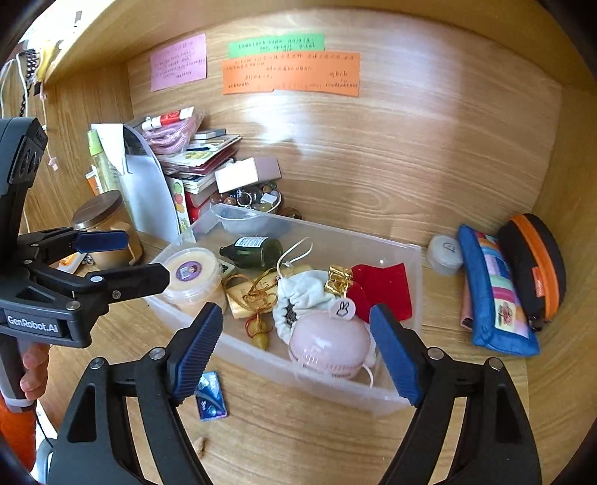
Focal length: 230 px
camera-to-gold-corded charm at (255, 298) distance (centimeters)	23.1
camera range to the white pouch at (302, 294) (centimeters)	20.5
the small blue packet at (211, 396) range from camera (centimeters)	17.0
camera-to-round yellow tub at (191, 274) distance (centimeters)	20.9
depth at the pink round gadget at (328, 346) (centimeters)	14.6
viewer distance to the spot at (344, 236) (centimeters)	24.5
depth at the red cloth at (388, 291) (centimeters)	19.9
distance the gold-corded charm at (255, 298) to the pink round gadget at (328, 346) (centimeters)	10.7
